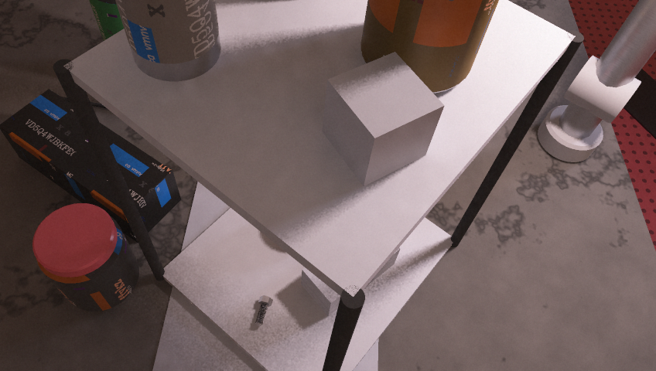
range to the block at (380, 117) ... 275 millimetres.
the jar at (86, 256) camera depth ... 508 millimetres.
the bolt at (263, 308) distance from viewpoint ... 577 millimetres.
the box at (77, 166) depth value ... 605 millimetres.
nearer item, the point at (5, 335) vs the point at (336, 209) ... The point at (336, 209).
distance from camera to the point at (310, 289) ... 586 millimetres.
